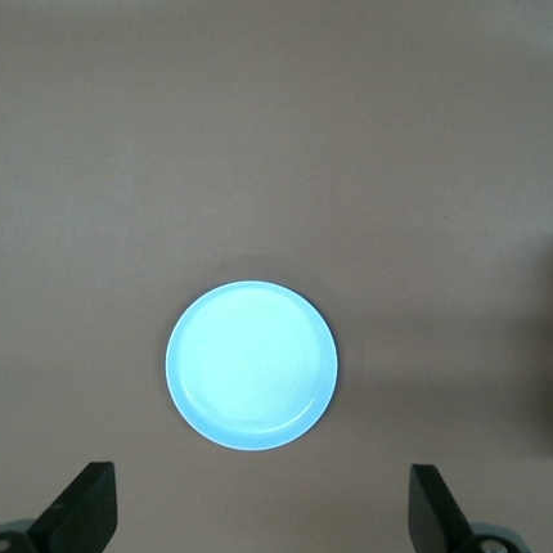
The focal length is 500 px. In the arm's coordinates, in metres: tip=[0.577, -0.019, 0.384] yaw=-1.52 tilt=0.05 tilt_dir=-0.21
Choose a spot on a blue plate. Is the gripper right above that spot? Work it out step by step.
Blue plate: at (251, 363)
Where the gripper would land: (280, 347)
Error right in the image ~ -0.032 m
Error up in the image ~ -0.016 m
Image right, in the arm's axes = (cos(yaw), sin(yaw)) = (cos(-1.52), sin(-1.52)) = (0.051, -0.999)
Image up, in the arm's axes = (-sin(yaw), cos(yaw)) = (0.999, 0.051)
Move = error right * image right + error up * image up = -0.032 * (0.051, -0.999) + (-0.016) * (0.999, 0.051) = (-0.018, 0.031) m
Goal = tip + move = (0.577, -0.019) + (-0.018, 0.031) = (0.559, 0.012) m
Distance to move = sqrt((-0.018)**2 + 0.031**2) = 0.036 m
Lined up (within 0.02 m)? 0.036 >= 0.02, so no
